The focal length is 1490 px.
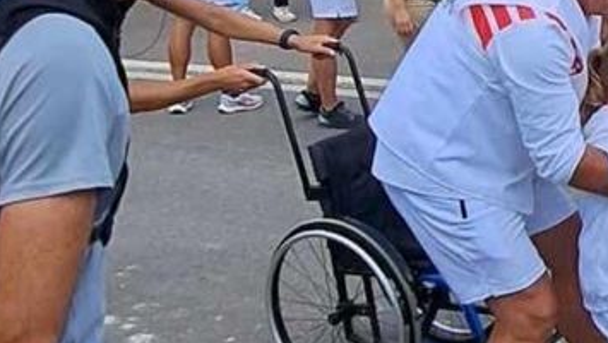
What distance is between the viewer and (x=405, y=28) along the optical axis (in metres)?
7.65

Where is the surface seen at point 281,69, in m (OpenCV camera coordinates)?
(-0.15, -0.70, 10.27)

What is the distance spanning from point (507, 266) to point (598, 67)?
1.98 feet

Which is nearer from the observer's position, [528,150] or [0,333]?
[0,333]

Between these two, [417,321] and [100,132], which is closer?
[100,132]

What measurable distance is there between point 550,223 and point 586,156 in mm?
479

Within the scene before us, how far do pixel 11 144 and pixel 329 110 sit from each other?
668 centimetres

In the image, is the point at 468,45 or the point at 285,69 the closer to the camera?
the point at 468,45

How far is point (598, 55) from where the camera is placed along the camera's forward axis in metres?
3.93

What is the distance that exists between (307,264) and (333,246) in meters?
0.77

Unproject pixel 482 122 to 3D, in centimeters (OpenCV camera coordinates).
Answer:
(46, -13, 380)

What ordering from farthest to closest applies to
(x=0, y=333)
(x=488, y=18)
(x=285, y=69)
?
(x=285, y=69) > (x=488, y=18) > (x=0, y=333)

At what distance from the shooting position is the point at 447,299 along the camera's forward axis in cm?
451

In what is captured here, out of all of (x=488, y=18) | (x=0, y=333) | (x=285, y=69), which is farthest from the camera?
(x=285, y=69)

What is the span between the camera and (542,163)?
3.69 metres

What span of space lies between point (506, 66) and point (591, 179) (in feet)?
1.26

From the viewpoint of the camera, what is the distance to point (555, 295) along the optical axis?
4067 millimetres

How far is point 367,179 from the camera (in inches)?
180

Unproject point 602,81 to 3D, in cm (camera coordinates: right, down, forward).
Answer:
(79, -24, 393)

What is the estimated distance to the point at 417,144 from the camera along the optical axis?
12.9 ft

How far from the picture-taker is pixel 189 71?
34.4 feet

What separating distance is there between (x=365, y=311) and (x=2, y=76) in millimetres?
3059

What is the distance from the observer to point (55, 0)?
197 centimetres
